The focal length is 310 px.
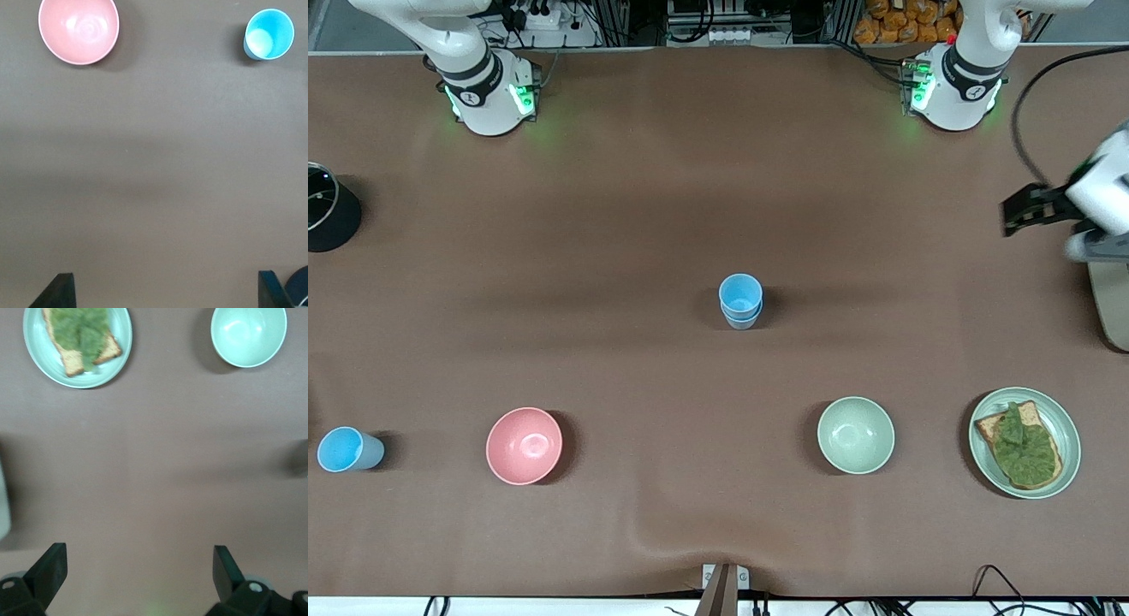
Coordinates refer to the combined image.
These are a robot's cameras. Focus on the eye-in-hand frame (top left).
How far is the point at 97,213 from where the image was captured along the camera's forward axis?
64.1 cm

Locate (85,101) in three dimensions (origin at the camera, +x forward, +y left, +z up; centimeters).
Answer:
(60.9, 12.7, 9.9)

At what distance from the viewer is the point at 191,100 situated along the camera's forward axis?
0.584m

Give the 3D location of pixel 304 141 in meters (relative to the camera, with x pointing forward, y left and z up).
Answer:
(0.570, -0.289, 0.024)

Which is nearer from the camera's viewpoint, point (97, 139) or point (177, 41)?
point (177, 41)

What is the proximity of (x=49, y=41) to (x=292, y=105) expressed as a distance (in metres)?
0.448

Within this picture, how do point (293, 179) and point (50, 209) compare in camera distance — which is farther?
point (50, 209)

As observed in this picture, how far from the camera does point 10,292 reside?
0.691m

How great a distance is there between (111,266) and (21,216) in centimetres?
20.9

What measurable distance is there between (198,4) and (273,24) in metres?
0.139

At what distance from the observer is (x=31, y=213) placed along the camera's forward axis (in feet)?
2.156

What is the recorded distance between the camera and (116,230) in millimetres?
642

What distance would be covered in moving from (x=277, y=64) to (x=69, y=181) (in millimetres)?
458

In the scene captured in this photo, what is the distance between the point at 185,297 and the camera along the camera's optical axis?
648mm

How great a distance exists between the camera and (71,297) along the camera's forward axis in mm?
150

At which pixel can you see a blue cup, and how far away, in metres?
(268, 34), 0.546 metres

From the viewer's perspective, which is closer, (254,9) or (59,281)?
(59,281)

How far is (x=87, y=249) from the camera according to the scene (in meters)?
0.656
